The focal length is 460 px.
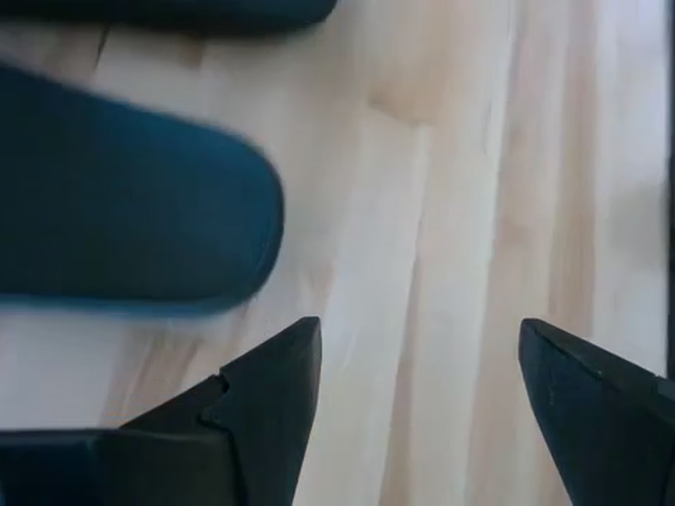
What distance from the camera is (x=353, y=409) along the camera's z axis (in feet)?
0.73

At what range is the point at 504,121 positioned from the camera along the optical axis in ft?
0.93

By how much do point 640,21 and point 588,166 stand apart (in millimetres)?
145

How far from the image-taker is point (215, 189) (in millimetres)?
212

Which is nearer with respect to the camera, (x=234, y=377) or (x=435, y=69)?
(x=234, y=377)

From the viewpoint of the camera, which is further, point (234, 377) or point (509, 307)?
point (509, 307)

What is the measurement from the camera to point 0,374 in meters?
0.19

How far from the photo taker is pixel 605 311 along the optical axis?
0.27 metres

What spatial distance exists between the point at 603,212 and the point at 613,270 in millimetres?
39

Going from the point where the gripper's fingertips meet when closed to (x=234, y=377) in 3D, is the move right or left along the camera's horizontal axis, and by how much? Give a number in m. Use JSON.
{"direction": "left", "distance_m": 0.037}

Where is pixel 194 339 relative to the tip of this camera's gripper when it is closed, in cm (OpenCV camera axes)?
(-8.5, 1.9, 10.5)

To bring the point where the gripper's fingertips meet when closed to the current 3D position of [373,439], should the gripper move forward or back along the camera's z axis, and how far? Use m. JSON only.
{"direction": "forward", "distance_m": 0.113}

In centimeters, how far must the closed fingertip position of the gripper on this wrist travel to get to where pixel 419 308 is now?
13.8

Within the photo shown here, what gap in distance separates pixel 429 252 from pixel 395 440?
0.10 meters

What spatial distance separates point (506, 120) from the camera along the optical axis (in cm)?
28.3

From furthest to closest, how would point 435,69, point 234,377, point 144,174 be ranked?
point 435,69
point 144,174
point 234,377

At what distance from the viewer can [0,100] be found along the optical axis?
204 mm

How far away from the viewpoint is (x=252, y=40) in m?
0.26

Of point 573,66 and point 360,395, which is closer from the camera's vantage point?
point 360,395

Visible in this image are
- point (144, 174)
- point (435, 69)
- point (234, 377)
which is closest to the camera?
point (234, 377)

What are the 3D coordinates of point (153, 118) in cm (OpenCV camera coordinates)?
(-8.2, -6.1, 21.4)

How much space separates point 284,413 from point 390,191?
191 mm

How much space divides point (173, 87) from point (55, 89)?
5.1cm

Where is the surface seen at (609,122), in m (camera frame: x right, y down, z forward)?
(0.190, -0.091, 0.301)

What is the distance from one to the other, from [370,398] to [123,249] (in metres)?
0.13

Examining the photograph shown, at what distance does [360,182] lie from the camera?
0.25 metres

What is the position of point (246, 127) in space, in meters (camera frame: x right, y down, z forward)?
(-0.047, -0.066, 0.244)
